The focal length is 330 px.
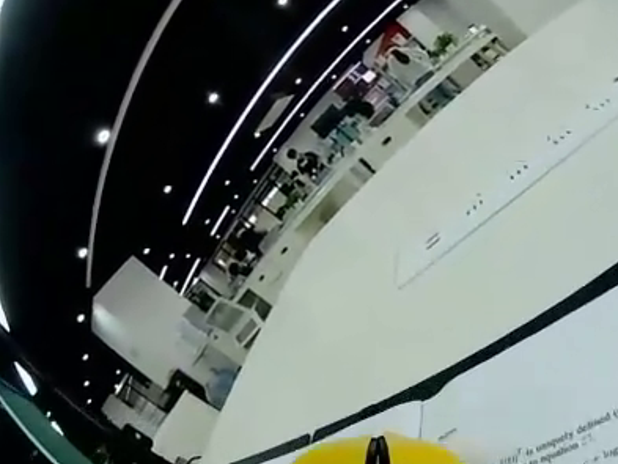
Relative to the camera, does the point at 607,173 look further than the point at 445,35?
No

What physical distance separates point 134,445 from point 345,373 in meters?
0.442

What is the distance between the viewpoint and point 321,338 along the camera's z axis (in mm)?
332

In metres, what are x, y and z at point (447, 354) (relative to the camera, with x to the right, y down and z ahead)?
(0.068, 0.060, 0.147)

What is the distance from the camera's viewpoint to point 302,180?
5.495m

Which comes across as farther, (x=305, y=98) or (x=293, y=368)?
(x=305, y=98)

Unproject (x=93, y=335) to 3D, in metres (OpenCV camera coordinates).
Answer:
(-3.521, 1.402, 4.324)

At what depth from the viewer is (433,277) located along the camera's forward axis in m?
0.218

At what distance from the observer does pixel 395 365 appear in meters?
0.181

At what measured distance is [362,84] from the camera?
15.048ft

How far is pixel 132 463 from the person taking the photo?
1.265 feet

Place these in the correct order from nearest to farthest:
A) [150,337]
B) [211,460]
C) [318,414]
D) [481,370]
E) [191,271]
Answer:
[481,370], [318,414], [211,460], [150,337], [191,271]

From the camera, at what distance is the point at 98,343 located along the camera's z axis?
4.371 metres

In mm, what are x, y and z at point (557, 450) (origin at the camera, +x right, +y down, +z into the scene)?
(66, 58, 57)

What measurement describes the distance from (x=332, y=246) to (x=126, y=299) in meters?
4.476

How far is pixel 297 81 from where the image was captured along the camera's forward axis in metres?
5.934

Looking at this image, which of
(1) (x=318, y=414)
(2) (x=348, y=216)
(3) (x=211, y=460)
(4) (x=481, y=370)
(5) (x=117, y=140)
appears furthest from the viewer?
(5) (x=117, y=140)

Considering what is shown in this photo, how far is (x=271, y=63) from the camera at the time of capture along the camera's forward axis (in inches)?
183.51

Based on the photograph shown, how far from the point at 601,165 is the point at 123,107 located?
3.159 m

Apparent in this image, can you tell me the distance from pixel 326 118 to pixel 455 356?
224.42 inches

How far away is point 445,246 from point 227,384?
3.841m

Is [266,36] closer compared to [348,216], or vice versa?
[348,216]

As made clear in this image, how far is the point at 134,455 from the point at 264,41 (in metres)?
4.898
